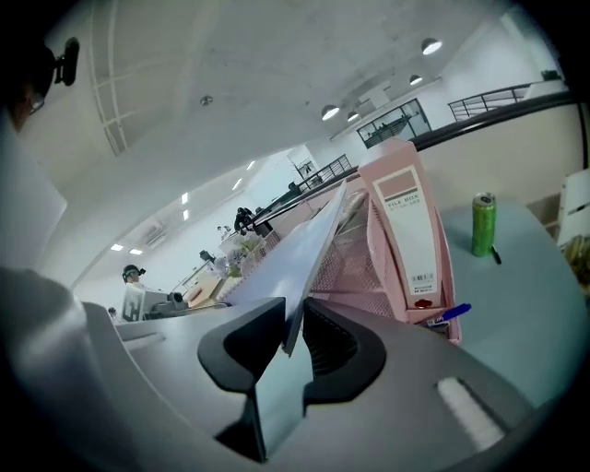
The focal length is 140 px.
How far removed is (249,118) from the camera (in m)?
2.57

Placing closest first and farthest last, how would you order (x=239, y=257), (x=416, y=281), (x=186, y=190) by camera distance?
(x=416, y=281) → (x=239, y=257) → (x=186, y=190)

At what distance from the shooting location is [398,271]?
0.539 ft

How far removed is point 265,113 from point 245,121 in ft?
2.05

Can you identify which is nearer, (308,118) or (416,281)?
(416,281)

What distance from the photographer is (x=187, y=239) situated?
5000 millimetres

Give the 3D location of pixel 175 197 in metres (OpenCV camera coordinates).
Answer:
(-2.098, -0.575, 1.945)

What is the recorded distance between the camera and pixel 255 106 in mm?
2524

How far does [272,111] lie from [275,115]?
145 millimetres

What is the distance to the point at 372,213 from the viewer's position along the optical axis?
0.437 ft

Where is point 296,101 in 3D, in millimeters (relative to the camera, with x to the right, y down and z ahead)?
(11, -3704, 3144)

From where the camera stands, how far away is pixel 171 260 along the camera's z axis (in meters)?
4.42

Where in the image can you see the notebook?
[287, 268]

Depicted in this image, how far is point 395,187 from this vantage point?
116 millimetres

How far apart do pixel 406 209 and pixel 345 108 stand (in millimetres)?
6579

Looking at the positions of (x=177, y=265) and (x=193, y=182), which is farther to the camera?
(x=177, y=265)

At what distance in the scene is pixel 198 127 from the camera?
1.93m

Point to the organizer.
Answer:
[359, 268]

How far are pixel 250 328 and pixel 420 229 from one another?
18.0cm
